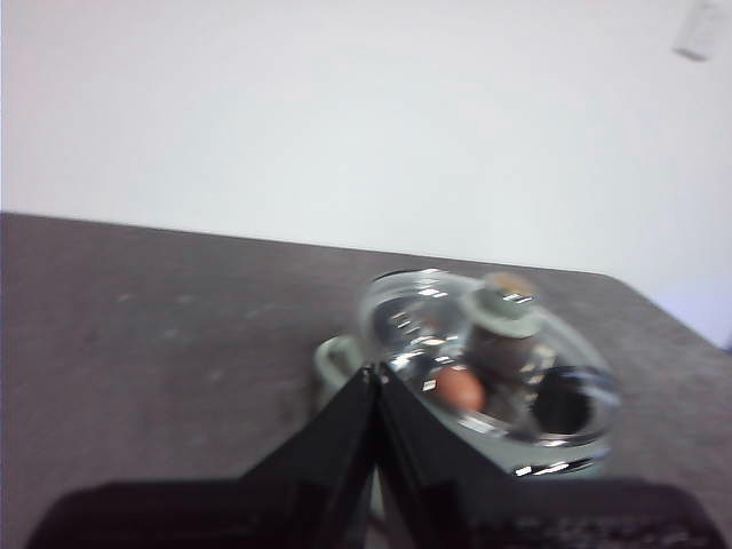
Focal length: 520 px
estimated 3D distance, the brown egg at x=459, y=386 to the lid at x=474, y=343: 5 centimeters
physical length of the lid: 23 centimeters
estimated depth of the brown egg at x=459, y=386: 49 centimeters
